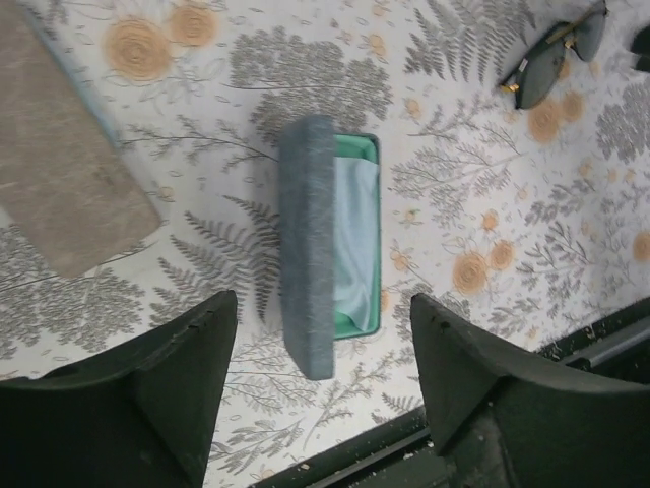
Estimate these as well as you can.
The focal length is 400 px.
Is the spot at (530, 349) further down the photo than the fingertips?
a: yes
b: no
a
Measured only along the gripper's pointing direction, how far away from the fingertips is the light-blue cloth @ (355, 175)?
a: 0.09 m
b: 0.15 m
b
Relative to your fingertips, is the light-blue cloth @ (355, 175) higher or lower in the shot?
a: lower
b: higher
b
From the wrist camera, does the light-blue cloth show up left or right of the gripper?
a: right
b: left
a
